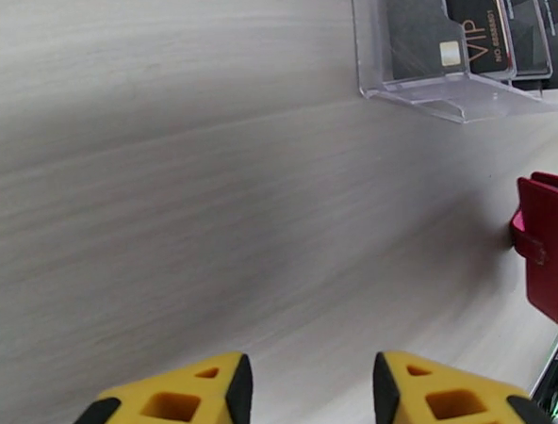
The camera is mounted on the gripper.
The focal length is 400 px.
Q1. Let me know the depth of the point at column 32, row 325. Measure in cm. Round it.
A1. It's about 9cm away.

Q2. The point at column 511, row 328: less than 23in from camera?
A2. Yes

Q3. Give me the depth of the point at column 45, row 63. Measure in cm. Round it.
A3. Its depth is about 9cm.

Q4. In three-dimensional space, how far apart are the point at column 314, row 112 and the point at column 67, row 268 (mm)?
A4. 106mm or so.

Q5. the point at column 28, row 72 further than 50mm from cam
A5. Yes

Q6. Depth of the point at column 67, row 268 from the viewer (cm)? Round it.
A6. The point at column 67, row 268 sits about 10cm away.

